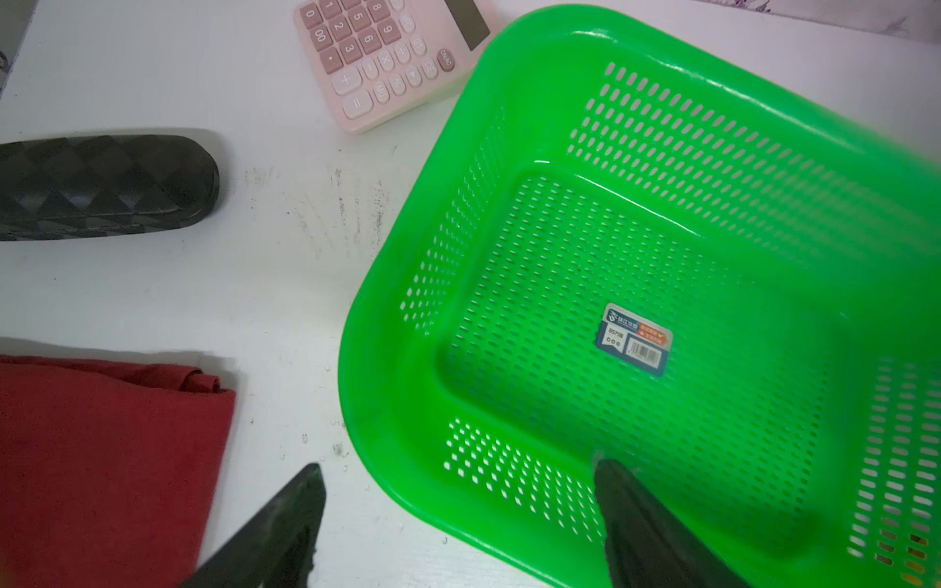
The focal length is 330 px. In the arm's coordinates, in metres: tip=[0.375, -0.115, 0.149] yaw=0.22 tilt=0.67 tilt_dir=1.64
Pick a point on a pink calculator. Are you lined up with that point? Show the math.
Pink calculator: at (387, 61)
Spot straight below the gripper: (444, 412)
Error right in the image ≈ -0.046 m
Error up in the image ≈ 0.245 m
Image right, in the arm's axes = (cos(yaw), sin(yaw)) = (cos(0.22), sin(0.22)) = (0.976, 0.218)
Image up, in the arm's axes = (-sin(yaw), cos(yaw)) = (-0.218, 0.976)
Move = error right × image right + error up × image up = -0.046 × (0.976, 0.218) + 0.245 × (-0.218, 0.976) = (-0.098, 0.229) m
New position = tip + move = (0.375, -0.115) + (-0.098, 0.229) = (0.277, 0.114) m
Distance to move = √((-0.098)² + 0.229²) = 0.249 m
Lined up (within 0.02 m)? 0.249 ≥ 0.02, so no
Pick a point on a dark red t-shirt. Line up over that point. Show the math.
Dark red t-shirt: at (102, 458)
Spot straight below the gripper: (444, 412)
Error right in the image ≈ -0.205 m
Error up in the image ≈ -0.023 m
Image right, in the arm's axes = (cos(yaw), sin(yaw)) = (cos(0.22), sin(0.22)) = (0.976, 0.218)
Image up, in the arm's axes = (-sin(yaw), cos(yaw)) = (-0.218, 0.976)
Move = error right × image right + error up × image up = -0.205 × (0.976, 0.218) + (-0.023) × (-0.218, 0.976) = (-0.195, -0.067) m
New position = tip + move = (0.375, -0.115) + (-0.195, -0.067) = (0.180, -0.182) m
Distance to move = √((-0.195)² + (-0.067)²) = 0.206 m
Lined up before the move (within 0.02 m)? 0.206 ≥ 0.02, so no
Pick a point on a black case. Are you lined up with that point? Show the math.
Black case: at (102, 185)
Spot straight below the gripper: (444, 412)
Error right in the image ≈ -0.217 m
Error up in the image ≈ 0.134 m
Image right, in the arm's axes = (cos(yaw), sin(yaw)) = (cos(0.22), sin(0.22)) = (0.976, 0.218)
Image up, in the arm's axes = (-sin(yaw), cos(yaw)) = (-0.218, 0.976)
Move = error right × image right + error up × image up = -0.217 × (0.976, 0.218) + 0.134 × (-0.218, 0.976) = (-0.241, 0.083) m
New position = tip + move = (0.375, -0.115) + (-0.241, 0.083) = (0.134, -0.032) m
Distance to move = √((-0.241)² + 0.083²) = 0.255 m
Lined up (within 0.02 m)? 0.255 ≥ 0.02, so no
